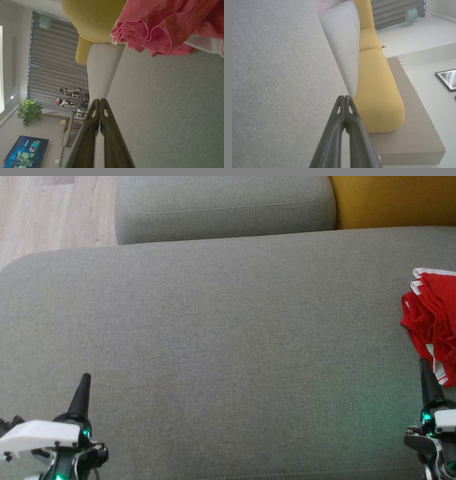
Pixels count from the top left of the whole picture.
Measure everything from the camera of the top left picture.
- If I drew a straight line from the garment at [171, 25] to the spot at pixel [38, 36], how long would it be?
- About 418 cm, straight-line.
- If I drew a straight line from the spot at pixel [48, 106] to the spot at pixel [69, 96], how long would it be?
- About 113 cm, straight-line.
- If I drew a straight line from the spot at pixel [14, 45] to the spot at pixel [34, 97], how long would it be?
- About 181 cm, straight-line.
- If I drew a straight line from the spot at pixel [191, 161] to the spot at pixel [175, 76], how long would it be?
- About 11 cm, straight-line.
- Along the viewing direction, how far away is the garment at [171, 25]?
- Maybe 12 cm.
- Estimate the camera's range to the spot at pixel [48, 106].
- Depth: 404 cm.
